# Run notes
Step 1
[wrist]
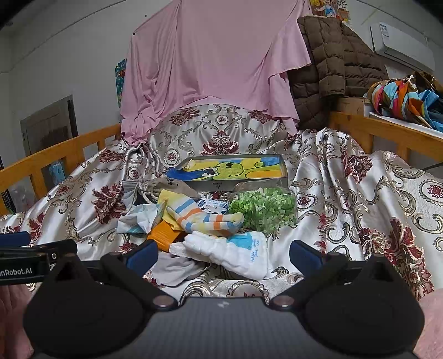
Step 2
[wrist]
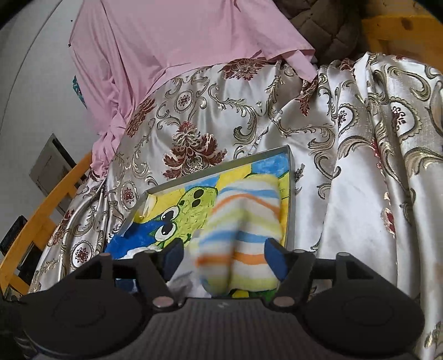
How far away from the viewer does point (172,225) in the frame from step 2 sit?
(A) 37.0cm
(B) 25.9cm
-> A
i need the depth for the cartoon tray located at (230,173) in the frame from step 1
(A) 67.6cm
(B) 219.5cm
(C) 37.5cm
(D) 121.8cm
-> A
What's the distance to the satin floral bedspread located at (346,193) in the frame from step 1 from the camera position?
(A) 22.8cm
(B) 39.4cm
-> B
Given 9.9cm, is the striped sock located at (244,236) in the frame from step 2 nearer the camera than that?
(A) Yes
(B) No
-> B
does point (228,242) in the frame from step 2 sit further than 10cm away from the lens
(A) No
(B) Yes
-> B
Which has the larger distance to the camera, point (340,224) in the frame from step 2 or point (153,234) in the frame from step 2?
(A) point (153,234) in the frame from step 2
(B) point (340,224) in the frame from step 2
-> A
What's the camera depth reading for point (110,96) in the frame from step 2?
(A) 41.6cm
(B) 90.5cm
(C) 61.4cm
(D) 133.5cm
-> B
